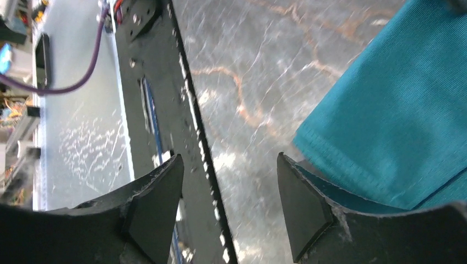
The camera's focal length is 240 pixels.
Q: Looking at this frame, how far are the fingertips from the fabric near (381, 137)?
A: Roughly 0.09 meters.
